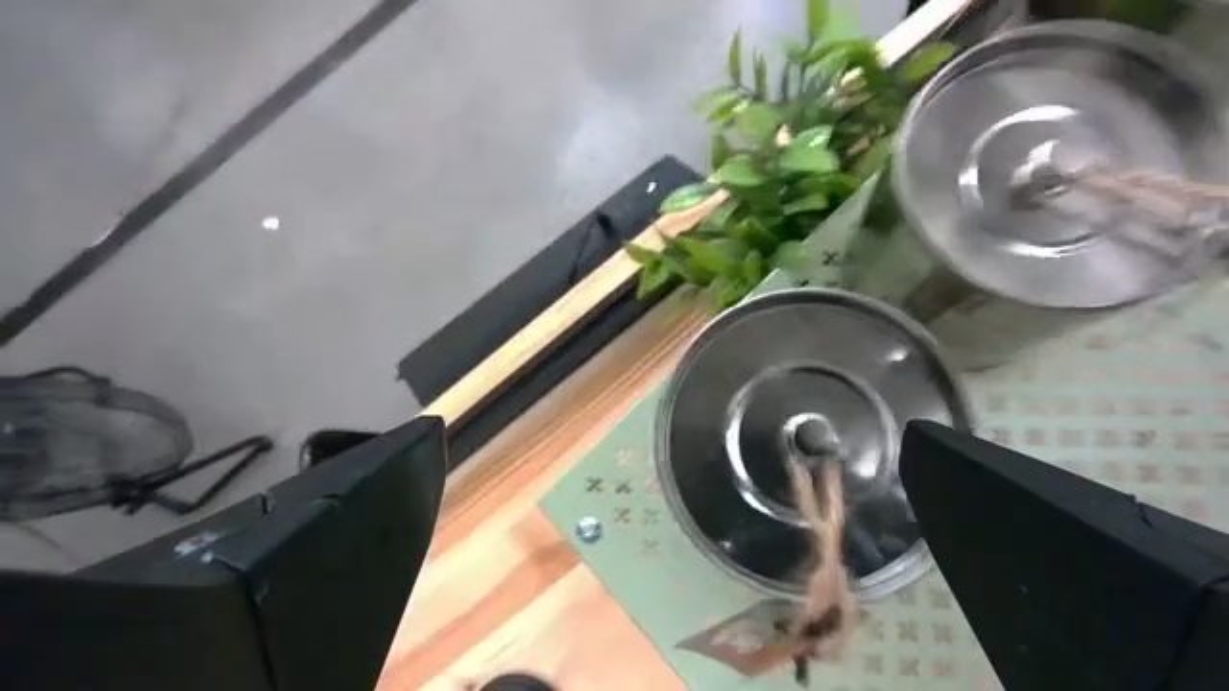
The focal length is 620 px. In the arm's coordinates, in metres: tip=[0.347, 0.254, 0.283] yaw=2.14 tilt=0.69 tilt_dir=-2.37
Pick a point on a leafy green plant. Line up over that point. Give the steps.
Leafy green plant: at (771, 173)
Going straight down, the gripper lands at: (691, 489)
Gap right in the image ≈ 0.033 m
Gap up in the image ≈ 0.138 m
Image right, in the arm's axes = (cos(yaw), sin(yaw)) = (cos(2.14), sin(2.14)) = (-0.539, 0.842)
Image up, in the arm's axes = (-sin(yaw), cos(yaw)) = (-0.842, -0.539)
Move = gap right * image right + gap up * image up = 0.033 * (-0.539, 0.842) + 0.138 * (-0.842, -0.539) = (-0.134, -0.047) m
Goal = tip + move = (0.347, 0.254) + (-0.134, -0.047) = (0.213, 0.207) m
Length of the move = sqrt((-0.134)^2 + (-0.047)^2) = 0.142 m
Lined up before moving (within 0.02 m)? 0.142 >= 0.02, so no
